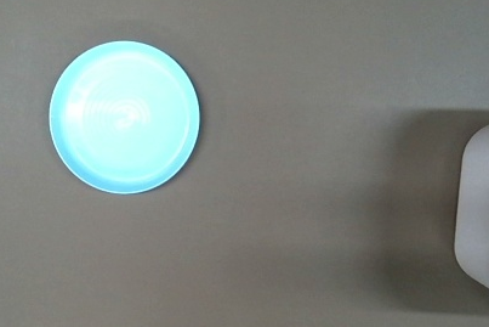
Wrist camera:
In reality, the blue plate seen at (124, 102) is 7.2 inches wide.
